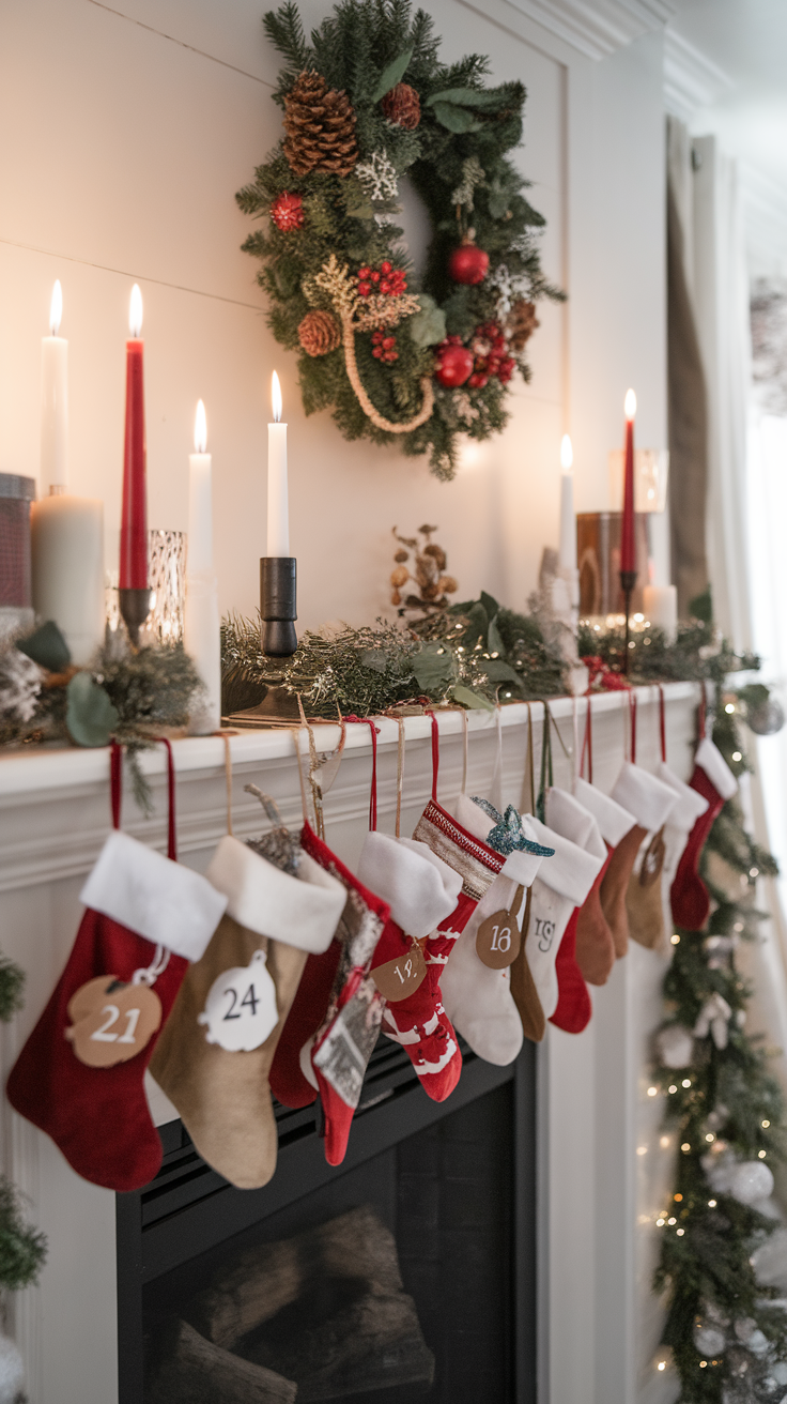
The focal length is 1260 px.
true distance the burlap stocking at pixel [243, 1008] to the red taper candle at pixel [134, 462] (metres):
0.5
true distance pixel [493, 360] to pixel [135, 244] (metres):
0.5
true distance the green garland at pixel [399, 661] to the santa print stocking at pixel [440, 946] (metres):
0.3
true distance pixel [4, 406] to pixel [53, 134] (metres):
0.3
